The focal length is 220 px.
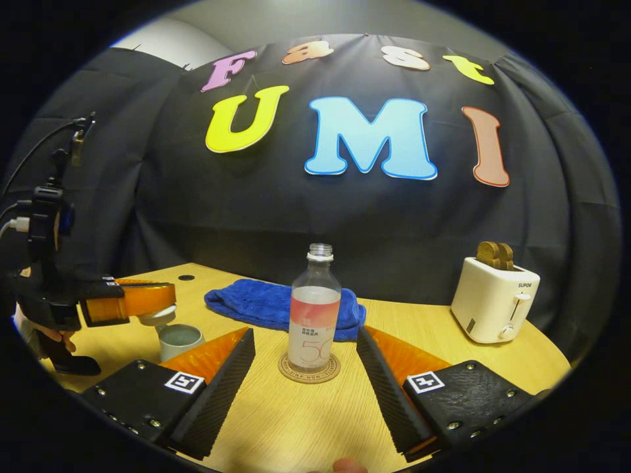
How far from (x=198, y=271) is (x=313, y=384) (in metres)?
0.648

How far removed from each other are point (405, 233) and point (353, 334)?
1.070 ft

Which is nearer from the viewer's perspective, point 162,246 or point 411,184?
point 411,184

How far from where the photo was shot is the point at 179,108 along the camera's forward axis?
71.0 cm

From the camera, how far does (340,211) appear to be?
0.562 m

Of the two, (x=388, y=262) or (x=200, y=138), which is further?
(x=200, y=138)

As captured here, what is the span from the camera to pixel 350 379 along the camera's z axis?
0.741 ft

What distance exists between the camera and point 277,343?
1.024ft

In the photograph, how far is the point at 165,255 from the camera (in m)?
0.798

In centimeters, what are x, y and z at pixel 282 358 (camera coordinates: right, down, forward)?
(-4.9, 21.0, 26.6)

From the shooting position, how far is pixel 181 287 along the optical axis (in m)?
0.512

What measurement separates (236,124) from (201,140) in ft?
0.580

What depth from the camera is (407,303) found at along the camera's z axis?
20.38 inches

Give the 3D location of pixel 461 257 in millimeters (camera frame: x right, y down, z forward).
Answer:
(403, 63, 476)

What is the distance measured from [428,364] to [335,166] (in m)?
0.555

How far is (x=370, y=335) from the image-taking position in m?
0.127

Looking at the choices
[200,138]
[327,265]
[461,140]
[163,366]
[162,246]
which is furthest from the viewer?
[162,246]
